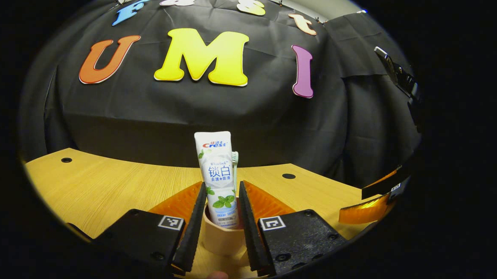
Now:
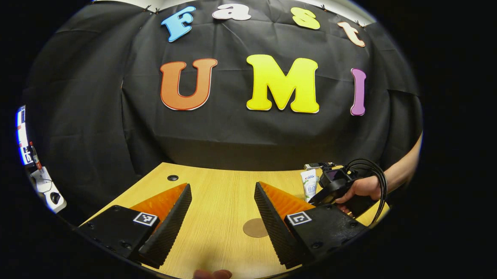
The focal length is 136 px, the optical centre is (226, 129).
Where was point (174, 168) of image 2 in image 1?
[73, 153]
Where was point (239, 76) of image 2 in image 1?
[156, 48]
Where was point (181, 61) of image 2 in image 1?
[110, 40]
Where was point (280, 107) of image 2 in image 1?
[195, 77]
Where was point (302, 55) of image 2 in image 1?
[233, 30]
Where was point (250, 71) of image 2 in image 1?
[167, 42]
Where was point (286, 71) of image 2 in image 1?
[208, 42]
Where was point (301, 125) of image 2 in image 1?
[222, 100]
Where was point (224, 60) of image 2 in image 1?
[147, 36]
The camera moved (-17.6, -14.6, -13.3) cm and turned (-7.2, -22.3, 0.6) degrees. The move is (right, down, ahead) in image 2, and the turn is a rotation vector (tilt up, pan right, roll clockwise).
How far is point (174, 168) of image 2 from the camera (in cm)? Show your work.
Same point in image 1: (73, 153)
Lens distortion: too large to triangulate
Depth ≈ 59.5 cm
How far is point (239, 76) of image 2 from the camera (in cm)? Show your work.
Same point in image 1: (156, 48)
Lens distortion: too large to triangulate
Depth ≈ 53.5 cm
